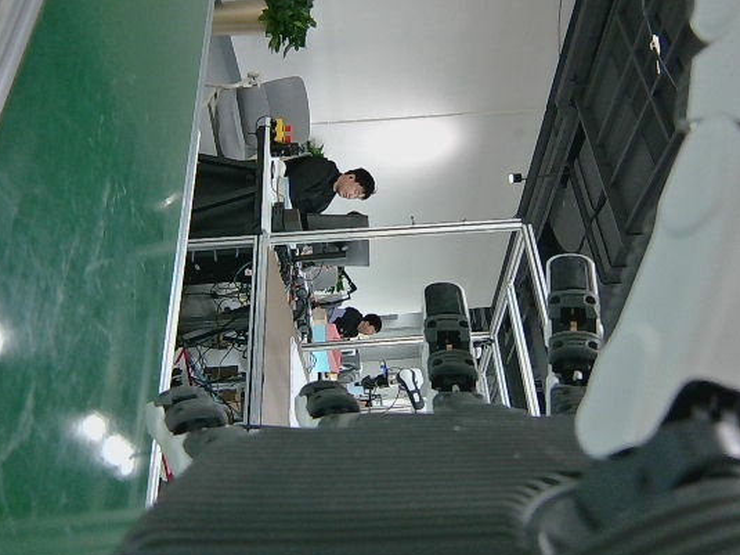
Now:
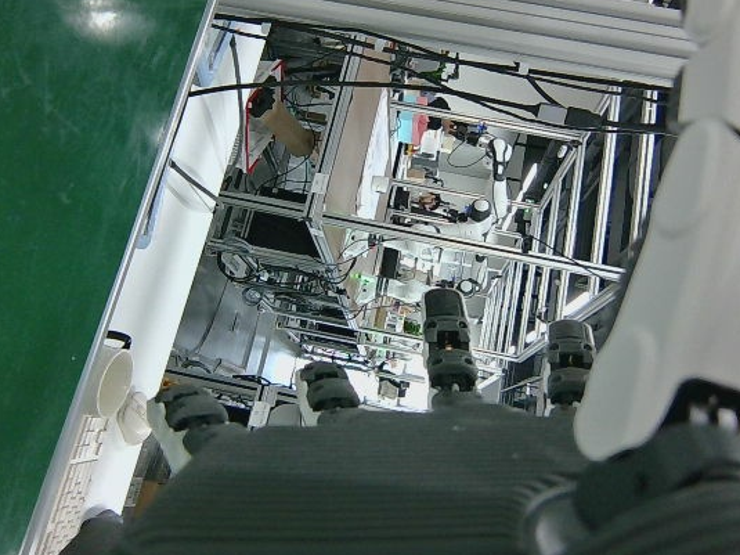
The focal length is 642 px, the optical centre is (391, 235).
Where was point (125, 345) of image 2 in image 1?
out of view
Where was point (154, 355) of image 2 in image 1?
out of view
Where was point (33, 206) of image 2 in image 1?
out of view
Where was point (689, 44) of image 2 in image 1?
hidden
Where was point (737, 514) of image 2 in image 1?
on the gripper
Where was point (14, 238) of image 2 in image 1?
out of view
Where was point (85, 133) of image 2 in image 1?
out of view
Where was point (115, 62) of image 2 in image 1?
out of view
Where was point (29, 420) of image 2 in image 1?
out of view
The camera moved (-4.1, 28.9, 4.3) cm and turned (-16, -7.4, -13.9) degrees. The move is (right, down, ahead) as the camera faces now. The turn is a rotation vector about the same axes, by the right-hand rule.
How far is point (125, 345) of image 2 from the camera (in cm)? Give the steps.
In image 1: out of view, so can't triangulate
Estimated depth ≈ 84.8 cm
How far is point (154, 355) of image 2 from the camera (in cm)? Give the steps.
In image 1: out of view, so can't triangulate
Estimated depth ≈ 110.1 cm
